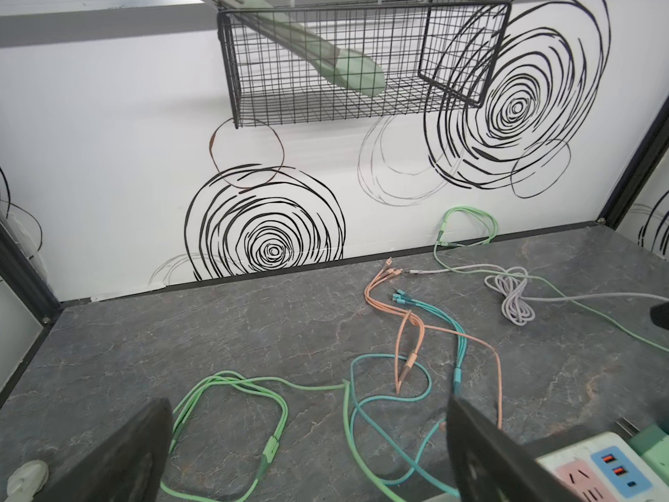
Determine the axial distance between the fingertips and the white power strip at (600, 467).
About 10.1 centimeters.

Lateral offset, tool tip to the white power strip at (600, 467)?
For the white power strip at (600, 467): 29.0 centimeters right.

